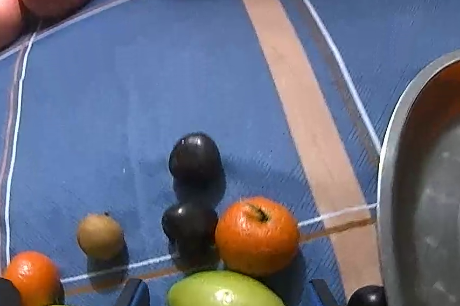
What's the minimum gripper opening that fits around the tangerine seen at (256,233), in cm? 3.7 centimeters
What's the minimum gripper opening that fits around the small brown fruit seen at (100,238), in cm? 2.5 centimeters
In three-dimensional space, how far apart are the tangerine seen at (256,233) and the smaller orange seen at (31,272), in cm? 11.6 centimeters
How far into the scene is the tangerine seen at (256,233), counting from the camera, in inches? 5.4 inches
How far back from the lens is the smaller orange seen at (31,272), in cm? 14.8 centimeters
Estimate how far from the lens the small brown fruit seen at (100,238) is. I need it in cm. 15.5 centimeters
